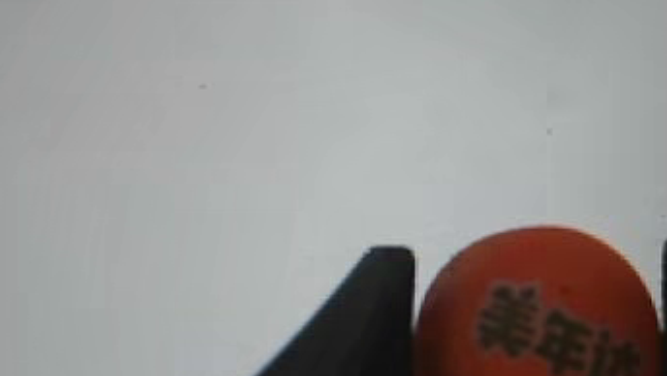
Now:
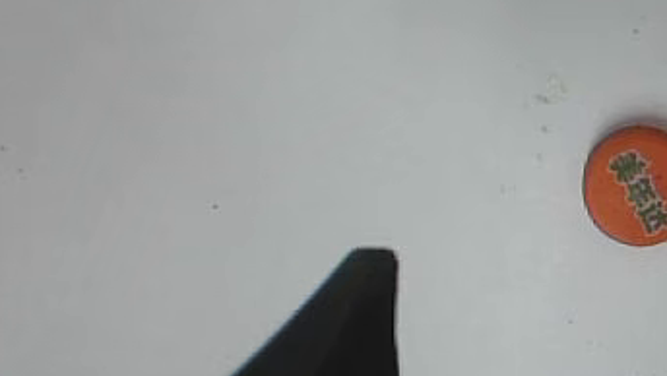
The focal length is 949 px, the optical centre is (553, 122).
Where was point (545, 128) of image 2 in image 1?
[552, 137]
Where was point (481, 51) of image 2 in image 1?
[522, 53]
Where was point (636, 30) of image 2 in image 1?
[661, 81]
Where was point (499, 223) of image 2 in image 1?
[481, 204]
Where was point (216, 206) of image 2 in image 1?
[225, 106]
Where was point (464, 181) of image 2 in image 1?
[464, 158]
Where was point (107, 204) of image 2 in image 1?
[118, 70]
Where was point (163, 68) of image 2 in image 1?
out of view
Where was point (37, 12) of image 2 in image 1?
out of view
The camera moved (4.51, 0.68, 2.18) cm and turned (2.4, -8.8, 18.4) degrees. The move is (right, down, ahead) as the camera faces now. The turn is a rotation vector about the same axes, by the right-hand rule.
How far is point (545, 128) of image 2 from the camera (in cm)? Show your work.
Match in image 1: (552, 137)
Lens distortion: small
Without the rotation = (552, 137) rotated by (-2.4, 8.8, -18.4) degrees = (708, 153)
Disparity in x = 708 - 545 = 163 px
Pixels from centre = 708 - 553 = 155 px
Depth = (focal length × move right - pixels from centre × move ahead) / disparity = (949 × 4.51 - 155 × 2.18) / 163 = (4279.99 - 337.9) / 163 = 3942.09 / 163 = 24.2 cm
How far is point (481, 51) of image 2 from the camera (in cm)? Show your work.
Match in image 1: (522, 53)
Lens distortion: small
Without the rotation = (522, 53) rotated by (-2.4, 8.8, -18.4) degrees = (652, 82)
Disparity in x = 652 - 481 = 171 px
Pixels from centre = 652 - 553 = 99 px
Depth = (focal length × move right - pixels from centre × move ahead) / disparity = (949 × 4.51 - 99 × 2.18) / 171 = (4279.99 - 215.82) / 171 = 4064.17 / 171 = 23.8 cm
